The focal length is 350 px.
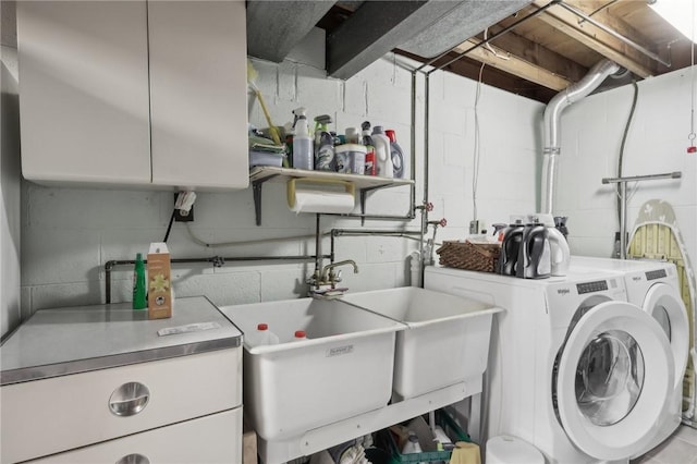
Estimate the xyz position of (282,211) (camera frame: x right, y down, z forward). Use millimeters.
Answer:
(-333, -102, 1777)

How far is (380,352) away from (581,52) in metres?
2.80

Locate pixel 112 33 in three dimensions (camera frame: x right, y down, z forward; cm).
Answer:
(-72, -61, 108)

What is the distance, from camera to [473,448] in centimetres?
157

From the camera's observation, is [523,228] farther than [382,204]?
No

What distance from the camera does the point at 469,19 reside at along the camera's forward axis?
163 centimetres

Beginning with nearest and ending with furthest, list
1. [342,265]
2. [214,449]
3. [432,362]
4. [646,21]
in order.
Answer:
1. [214,449]
2. [432,362]
3. [342,265]
4. [646,21]

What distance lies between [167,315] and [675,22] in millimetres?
2765

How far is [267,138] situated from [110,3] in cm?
63

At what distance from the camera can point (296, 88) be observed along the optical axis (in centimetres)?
180

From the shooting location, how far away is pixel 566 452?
1.51 m

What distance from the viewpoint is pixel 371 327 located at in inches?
56.1

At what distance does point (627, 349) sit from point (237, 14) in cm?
237

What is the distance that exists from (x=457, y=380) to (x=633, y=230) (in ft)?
6.55

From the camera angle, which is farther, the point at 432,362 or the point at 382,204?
the point at 382,204

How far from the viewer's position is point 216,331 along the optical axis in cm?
106

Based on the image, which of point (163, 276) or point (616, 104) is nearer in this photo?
point (163, 276)

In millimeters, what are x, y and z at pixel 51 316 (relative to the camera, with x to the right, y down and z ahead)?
(-1010, 287, 1196)

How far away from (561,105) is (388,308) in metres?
2.13

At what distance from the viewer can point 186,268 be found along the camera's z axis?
1.54 m

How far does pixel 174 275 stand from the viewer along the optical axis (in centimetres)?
152

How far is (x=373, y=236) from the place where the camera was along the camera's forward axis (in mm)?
2070

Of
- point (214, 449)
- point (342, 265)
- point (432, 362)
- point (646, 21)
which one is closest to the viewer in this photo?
point (214, 449)
